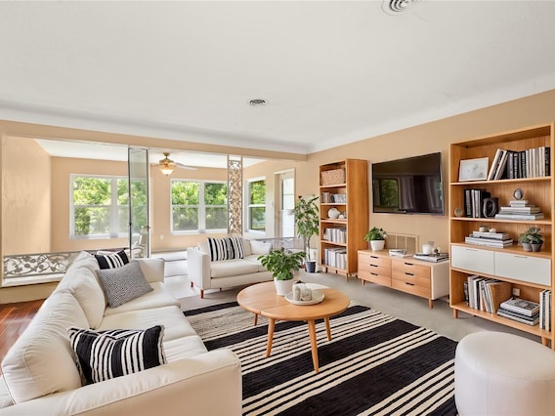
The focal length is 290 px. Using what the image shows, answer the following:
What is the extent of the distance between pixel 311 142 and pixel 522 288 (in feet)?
12.7

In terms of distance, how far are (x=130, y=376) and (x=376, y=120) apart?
417cm

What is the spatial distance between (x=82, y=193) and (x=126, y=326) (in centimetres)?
618

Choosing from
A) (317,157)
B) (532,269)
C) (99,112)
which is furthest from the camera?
(317,157)

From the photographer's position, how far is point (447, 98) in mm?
3333

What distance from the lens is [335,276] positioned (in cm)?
491

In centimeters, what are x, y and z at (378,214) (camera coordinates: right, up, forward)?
(164, -10, 468)

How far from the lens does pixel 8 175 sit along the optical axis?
12.9ft

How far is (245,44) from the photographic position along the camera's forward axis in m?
2.16

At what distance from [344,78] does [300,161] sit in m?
3.27

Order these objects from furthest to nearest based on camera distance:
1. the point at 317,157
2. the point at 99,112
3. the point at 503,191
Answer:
the point at 317,157
the point at 99,112
the point at 503,191

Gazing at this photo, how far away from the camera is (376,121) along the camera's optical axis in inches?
168

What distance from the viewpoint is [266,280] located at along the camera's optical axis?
4.22m

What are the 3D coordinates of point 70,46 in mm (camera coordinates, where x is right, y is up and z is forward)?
(-1573, 1230, 2161)

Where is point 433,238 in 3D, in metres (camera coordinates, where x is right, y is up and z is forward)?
(2.09, -0.41, 3.88)

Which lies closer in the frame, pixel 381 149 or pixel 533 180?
pixel 533 180

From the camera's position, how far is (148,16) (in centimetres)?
182

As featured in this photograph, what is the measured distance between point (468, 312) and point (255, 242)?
301 centimetres

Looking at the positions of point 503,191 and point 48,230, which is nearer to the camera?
point 503,191

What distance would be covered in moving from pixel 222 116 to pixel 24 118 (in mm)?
2481

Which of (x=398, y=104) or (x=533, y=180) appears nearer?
(x=533, y=180)

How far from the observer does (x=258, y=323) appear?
9.63 feet

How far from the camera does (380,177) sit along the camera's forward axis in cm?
444
